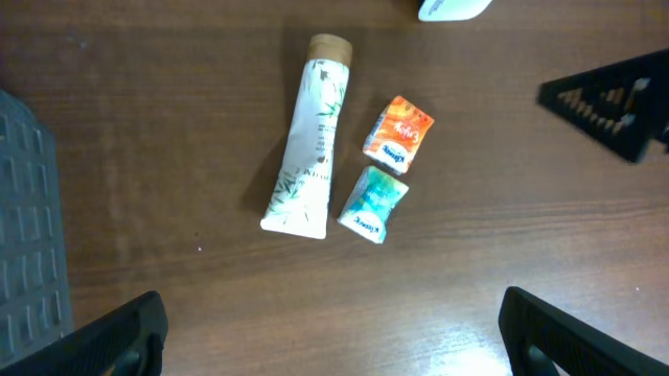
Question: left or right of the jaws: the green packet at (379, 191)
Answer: Right.

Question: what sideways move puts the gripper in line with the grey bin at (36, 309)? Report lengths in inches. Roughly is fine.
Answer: Something like 9 inches left.

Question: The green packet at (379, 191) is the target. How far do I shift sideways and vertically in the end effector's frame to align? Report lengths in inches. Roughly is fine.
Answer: It's 2 inches right and 4 inches down.

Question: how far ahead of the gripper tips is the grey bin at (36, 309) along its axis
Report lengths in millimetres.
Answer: Estimated 123 millimetres.

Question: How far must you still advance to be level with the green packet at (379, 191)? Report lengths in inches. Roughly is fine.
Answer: 10 inches from the fingertips.

